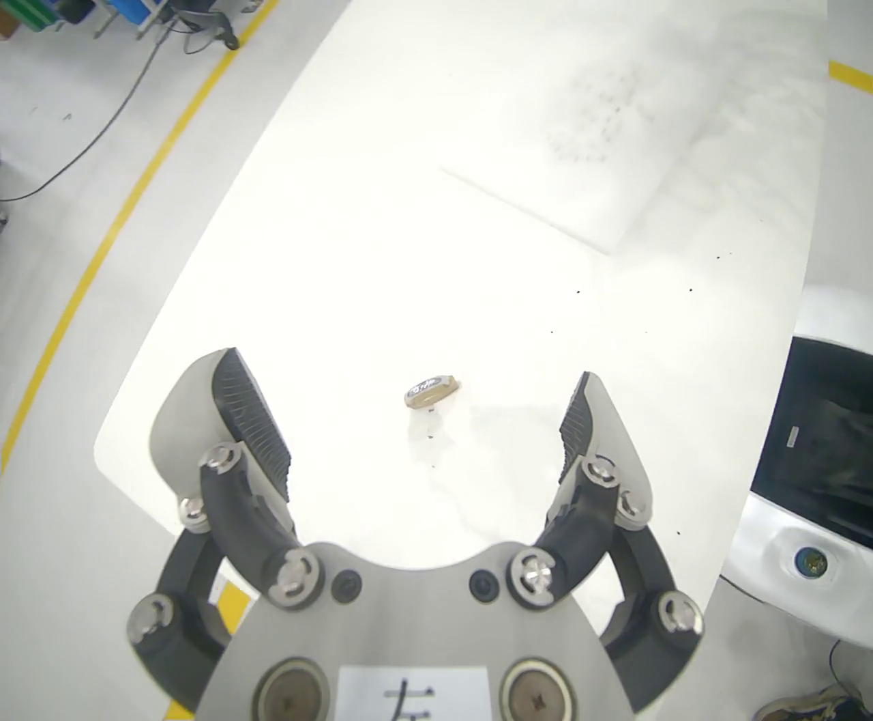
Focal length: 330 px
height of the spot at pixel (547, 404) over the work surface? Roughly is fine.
It's 0 millimeters up.
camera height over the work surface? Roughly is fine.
It's 295 millimeters up.
